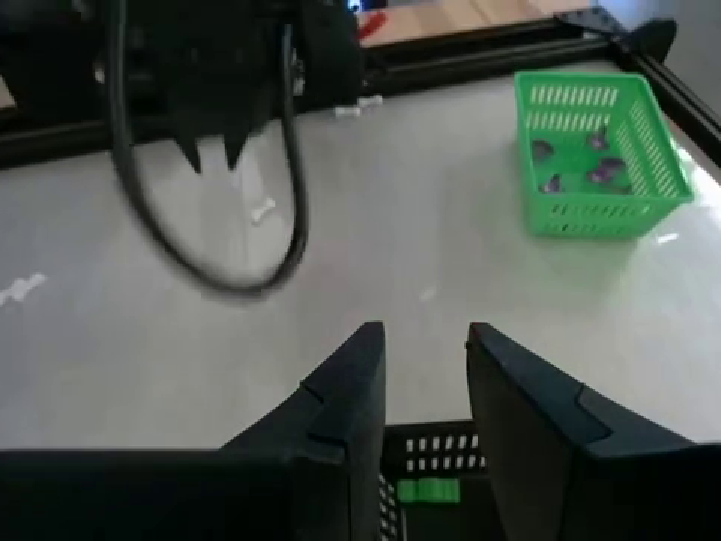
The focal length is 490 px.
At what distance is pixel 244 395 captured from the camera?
1.045ft

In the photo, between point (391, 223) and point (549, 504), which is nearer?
point (549, 504)

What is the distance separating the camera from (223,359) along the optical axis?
13.15 inches

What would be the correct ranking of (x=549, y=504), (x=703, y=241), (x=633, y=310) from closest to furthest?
(x=549, y=504), (x=633, y=310), (x=703, y=241)

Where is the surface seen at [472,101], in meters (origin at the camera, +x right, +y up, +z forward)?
(0.113, 0.170, 0.484)

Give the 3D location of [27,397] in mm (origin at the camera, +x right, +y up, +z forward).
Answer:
(-215, -82, 328)

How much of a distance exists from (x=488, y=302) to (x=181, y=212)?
263 mm

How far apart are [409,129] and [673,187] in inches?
9.15

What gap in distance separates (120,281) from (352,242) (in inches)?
6.97

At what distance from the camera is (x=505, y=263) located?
1.198 feet

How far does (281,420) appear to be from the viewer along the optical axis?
66 mm

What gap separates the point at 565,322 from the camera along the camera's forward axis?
333mm

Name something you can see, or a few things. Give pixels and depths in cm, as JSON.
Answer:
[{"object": "black basket", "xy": [430, 448], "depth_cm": 25.5}]

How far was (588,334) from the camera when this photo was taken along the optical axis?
32.6 centimetres

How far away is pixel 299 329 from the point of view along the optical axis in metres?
0.344

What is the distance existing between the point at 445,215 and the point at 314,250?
11.0 cm

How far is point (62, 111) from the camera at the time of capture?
25.1 centimetres

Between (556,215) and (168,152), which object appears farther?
(168,152)
